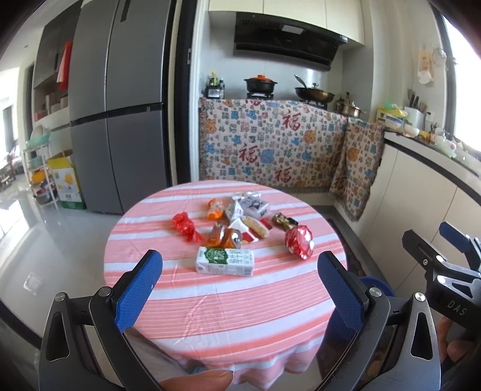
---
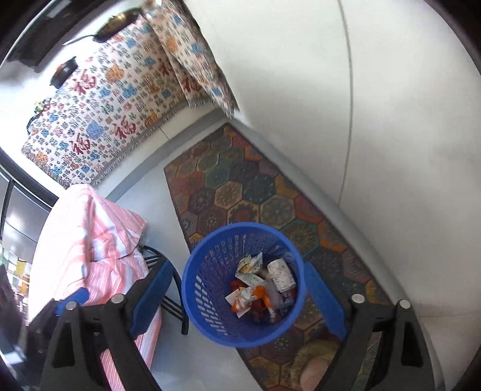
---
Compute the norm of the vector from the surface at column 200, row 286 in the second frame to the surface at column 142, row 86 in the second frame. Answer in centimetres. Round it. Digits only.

88

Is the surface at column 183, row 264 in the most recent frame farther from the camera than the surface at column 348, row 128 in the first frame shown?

nope

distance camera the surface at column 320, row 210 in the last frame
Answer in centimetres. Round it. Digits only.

57

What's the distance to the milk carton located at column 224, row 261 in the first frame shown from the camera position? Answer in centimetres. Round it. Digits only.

36

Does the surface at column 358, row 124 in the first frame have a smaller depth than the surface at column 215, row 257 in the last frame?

nope

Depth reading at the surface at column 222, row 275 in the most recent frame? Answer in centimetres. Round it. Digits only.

47

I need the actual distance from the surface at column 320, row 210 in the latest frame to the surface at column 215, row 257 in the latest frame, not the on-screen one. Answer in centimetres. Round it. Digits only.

37

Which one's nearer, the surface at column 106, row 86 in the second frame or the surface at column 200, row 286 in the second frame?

surface at column 200, row 286 in the second frame

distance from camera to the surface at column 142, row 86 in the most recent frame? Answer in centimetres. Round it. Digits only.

65

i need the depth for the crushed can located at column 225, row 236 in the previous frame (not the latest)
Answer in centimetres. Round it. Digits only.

42

